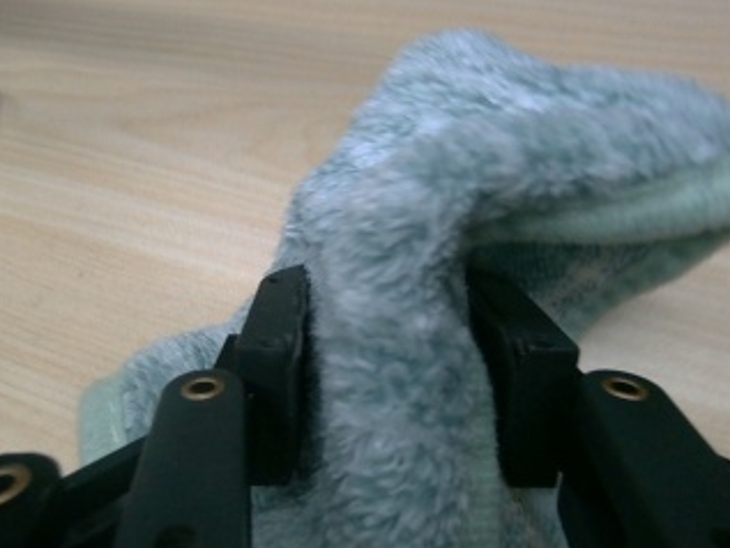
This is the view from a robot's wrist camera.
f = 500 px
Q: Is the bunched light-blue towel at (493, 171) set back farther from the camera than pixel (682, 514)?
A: Yes
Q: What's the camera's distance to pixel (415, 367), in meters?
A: 0.071m
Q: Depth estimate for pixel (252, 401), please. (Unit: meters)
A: 0.070m
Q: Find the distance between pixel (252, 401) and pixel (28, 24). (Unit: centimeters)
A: 27.1cm
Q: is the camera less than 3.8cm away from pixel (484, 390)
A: No
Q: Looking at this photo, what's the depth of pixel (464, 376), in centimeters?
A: 7.3cm
